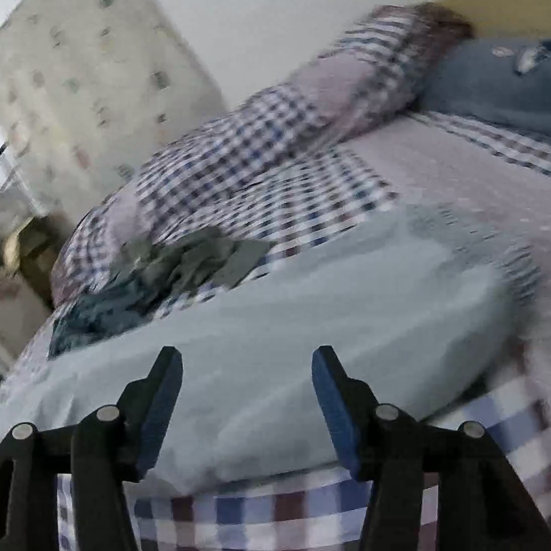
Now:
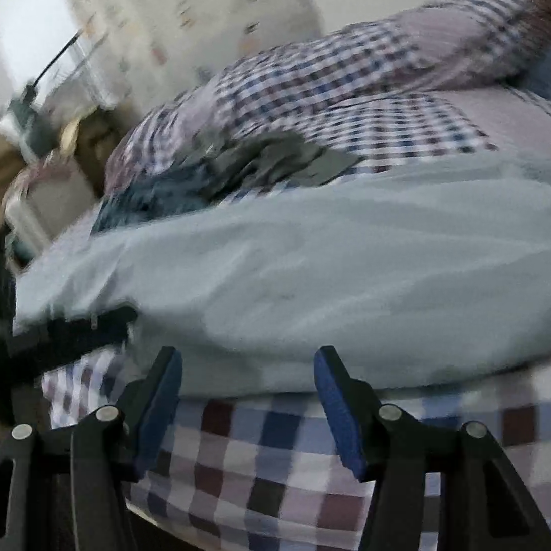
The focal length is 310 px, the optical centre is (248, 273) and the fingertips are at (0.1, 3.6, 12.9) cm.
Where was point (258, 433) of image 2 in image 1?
[214, 516]
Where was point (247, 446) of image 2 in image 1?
[209, 526]
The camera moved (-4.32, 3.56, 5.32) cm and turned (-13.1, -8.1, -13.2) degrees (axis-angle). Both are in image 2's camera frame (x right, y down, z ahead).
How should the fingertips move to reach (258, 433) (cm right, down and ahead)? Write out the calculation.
Same point in image 1: (214, 516)
Lens distortion: too large to triangulate
Depth by eye: about 18.9 cm
Right of the camera: about 0.7 cm
Down from the camera: about 10.8 cm
From the fingertips = (right, down, depth) - fingertips = (0.7, 10.8, 18.9) - (0.1, 3.6, 12.9) = (0.6, 7.2, 6.0) cm
Between the fingers? no
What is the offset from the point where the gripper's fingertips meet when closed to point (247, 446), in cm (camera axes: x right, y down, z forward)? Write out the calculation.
Same point in image 1: (209, 526)
Lens distortion: too large to triangulate
Depth by eye: about 18.7 cm
Right of the camera: about -0.1 cm
Down from the camera: about 11.8 cm
From the fingertips = (right, down, depth) - fingertips = (-0.1, 11.8, 18.7) - (0.1, 3.6, 12.9) = (-0.2, 8.2, 5.8) cm
Between the fingers? no
